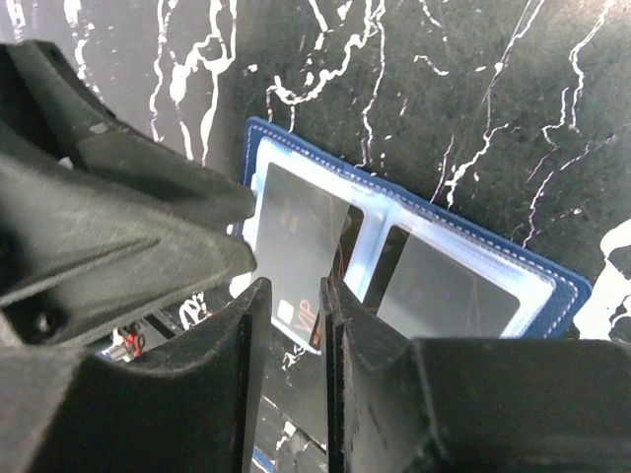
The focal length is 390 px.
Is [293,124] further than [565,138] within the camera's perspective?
Yes

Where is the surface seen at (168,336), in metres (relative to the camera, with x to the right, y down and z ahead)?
(-0.127, 0.083, 0.331)

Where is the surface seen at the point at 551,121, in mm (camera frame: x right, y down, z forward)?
(73, -37, 119)

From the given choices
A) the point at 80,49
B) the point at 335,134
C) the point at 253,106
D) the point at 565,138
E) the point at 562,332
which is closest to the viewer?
the point at 565,138

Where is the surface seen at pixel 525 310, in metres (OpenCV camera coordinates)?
(0.078, 0.026, 0.144)

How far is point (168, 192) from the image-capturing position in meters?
0.187

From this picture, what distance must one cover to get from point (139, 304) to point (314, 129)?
100 mm

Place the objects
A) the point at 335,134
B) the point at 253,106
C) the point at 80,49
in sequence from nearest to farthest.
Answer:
the point at 335,134 → the point at 253,106 → the point at 80,49

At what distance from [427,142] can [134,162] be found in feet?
0.430

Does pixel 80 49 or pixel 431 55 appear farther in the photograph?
pixel 80 49

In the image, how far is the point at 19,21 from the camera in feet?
0.947

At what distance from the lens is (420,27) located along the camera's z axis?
131 millimetres

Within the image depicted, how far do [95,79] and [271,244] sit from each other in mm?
171

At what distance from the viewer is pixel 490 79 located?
0.408ft

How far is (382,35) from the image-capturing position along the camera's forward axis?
139 millimetres

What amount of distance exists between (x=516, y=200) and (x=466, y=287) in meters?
0.040

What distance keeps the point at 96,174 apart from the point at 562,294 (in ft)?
0.660

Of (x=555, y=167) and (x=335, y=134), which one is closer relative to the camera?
(x=555, y=167)

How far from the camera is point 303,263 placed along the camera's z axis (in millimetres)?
203

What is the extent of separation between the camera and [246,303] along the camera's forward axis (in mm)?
111

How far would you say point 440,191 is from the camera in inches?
5.81

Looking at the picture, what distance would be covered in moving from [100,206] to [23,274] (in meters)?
0.035

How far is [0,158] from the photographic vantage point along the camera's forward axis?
0.352 ft
